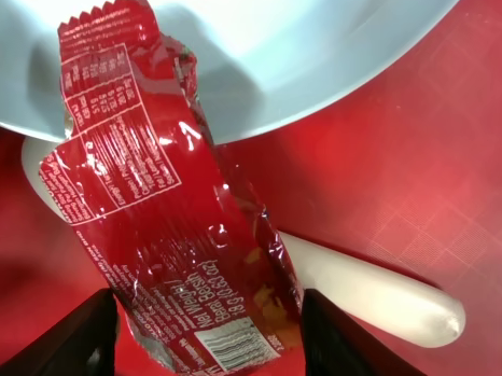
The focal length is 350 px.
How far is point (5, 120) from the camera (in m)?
0.084
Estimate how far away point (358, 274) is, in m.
0.121
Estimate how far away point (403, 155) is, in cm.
11.4
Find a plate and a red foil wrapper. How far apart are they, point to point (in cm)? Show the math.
Plate: pixel (291, 45), depth ≈ 10.0 cm
Red foil wrapper: pixel (164, 212), depth ≈ 7.6 cm
Difference in the image plane ≈ 5.7 cm
Depth difference = 10.0 − 7.6 = 2.4 cm
Total distance = √(difference in the image plane² + depth difference²) = √(5.7² + 2.4²) = 6.2 cm
